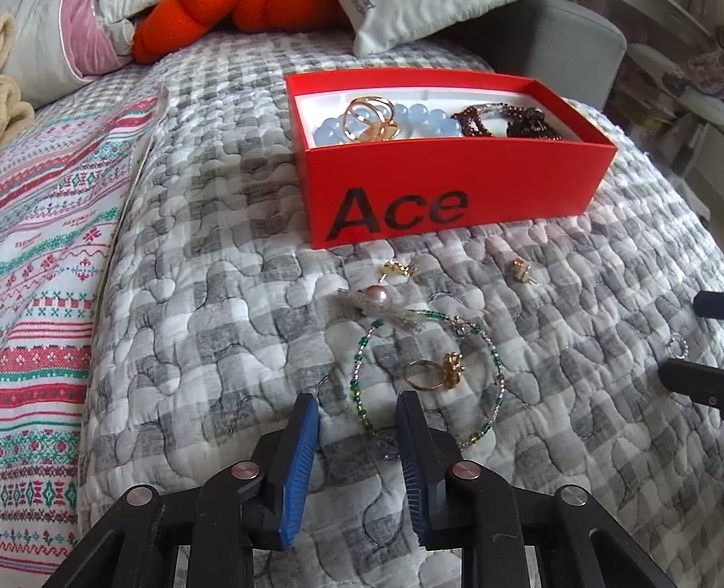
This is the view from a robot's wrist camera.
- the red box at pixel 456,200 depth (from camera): 17.0 centimeters
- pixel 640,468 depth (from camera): 10.7 centimeters
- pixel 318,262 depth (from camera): 16.8 centimeters
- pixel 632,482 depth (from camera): 10.3 centimeters
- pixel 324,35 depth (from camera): 47.9 centimeters
